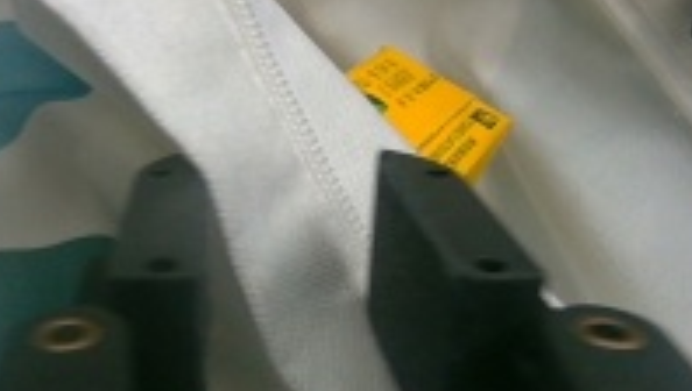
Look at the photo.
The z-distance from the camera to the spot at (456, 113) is 0.191 m.
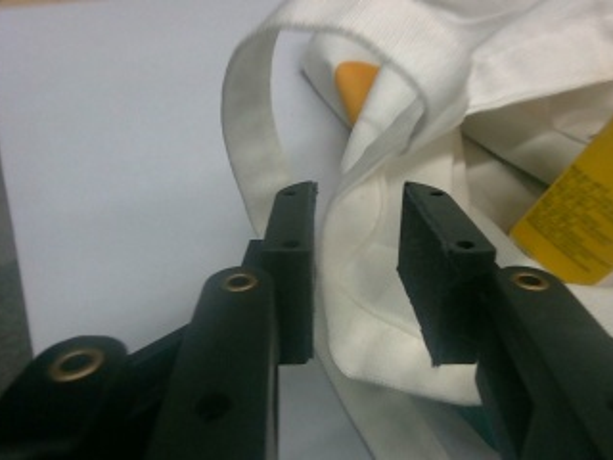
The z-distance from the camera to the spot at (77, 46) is 0.277 m.
